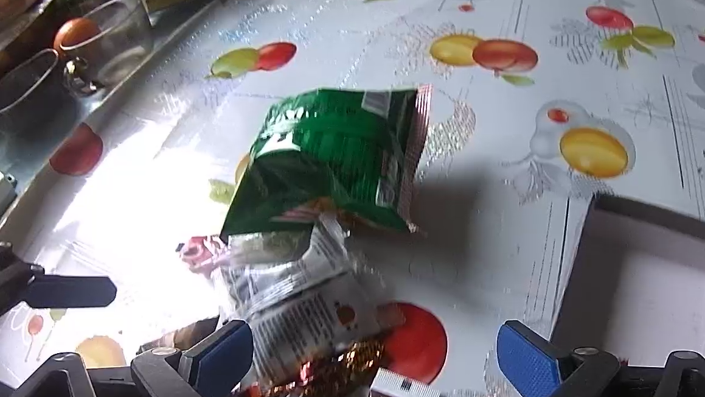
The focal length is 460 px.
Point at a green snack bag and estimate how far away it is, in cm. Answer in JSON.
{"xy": [328, 150], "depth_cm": 24.0}
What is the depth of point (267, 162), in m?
0.255
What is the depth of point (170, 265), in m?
0.293
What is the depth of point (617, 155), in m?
0.306
